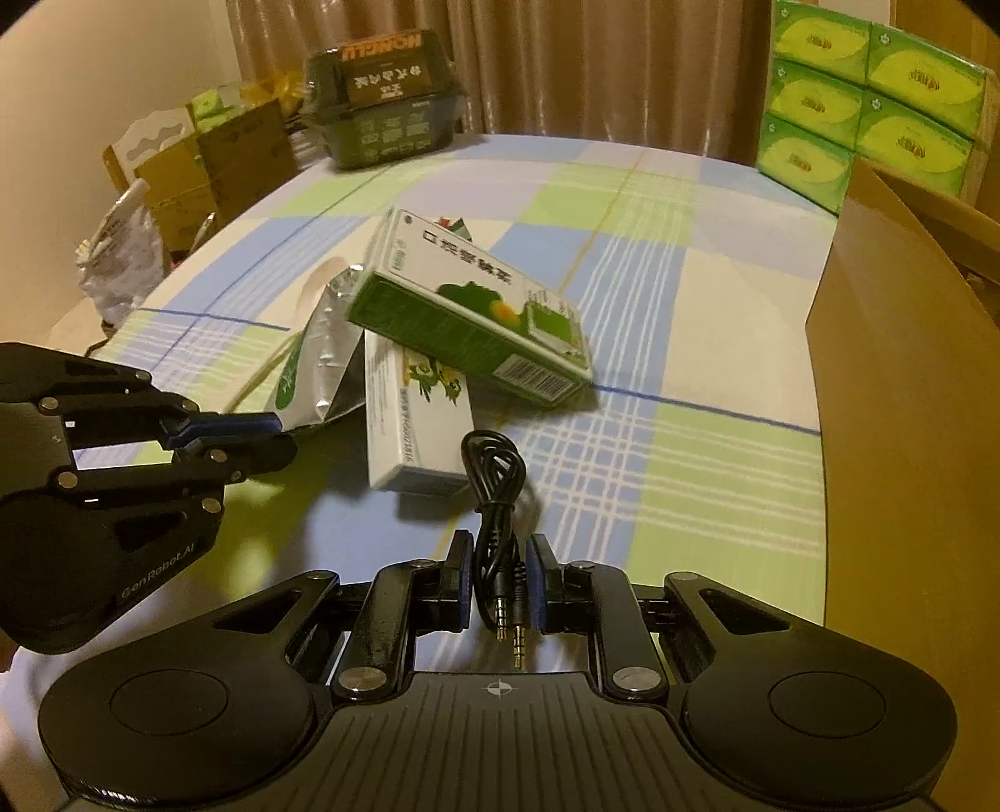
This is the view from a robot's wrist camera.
**Question:** How far into the scene is the white box seen at (418, 410), counting from the camera?
A) 10.0 cm
B) 5.4 cm
C) 2.9 cm
D) 18.6 cm
**Answer:** D) 18.6 cm

**Question:** Can you estimate how wide the white box seen at (418, 410) actually is?
A) 8.6 cm
B) 4.4 cm
**Answer:** B) 4.4 cm

